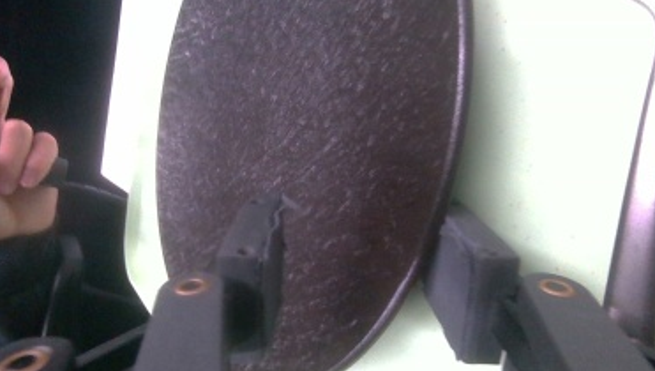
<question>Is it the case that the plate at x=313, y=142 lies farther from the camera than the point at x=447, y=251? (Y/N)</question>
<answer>Y</answer>
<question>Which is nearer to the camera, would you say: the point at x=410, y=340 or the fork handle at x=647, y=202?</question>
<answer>the fork handle at x=647, y=202</answer>
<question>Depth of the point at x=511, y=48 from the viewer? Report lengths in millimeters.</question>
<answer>100 mm</answer>
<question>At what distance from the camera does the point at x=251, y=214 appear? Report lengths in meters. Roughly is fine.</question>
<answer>0.09 m</answer>
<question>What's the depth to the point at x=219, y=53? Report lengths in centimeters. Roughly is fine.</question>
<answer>19 cm</answer>
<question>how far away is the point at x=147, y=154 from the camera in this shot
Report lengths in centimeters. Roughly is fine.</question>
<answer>32 cm</answer>
